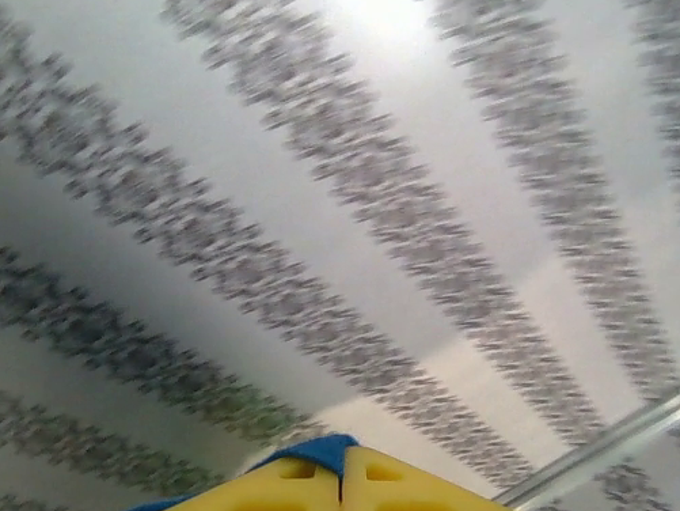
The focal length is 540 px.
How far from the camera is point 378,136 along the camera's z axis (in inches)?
16.51

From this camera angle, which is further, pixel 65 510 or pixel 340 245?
pixel 65 510

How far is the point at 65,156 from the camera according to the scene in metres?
0.36

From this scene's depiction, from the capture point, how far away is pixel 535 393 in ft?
2.40

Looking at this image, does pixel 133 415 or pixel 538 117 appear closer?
pixel 538 117

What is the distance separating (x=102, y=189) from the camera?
0.38 m

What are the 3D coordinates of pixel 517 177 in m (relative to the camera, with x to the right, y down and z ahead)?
(0.162, -0.071, 0.490)

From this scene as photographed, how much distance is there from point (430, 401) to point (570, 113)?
37.9 cm

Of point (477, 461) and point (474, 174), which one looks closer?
point (474, 174)

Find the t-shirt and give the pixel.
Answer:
(318,453)

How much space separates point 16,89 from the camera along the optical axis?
0.32 meters

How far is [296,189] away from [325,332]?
0.17m

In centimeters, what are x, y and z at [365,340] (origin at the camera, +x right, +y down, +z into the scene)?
(2.7, 9.0, 56.3)

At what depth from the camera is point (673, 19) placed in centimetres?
43.8

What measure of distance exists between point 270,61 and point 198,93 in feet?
0.17

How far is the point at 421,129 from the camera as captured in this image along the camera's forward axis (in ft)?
1.40

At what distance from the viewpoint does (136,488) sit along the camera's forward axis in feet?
1.97

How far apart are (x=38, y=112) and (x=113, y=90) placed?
48 millimetres
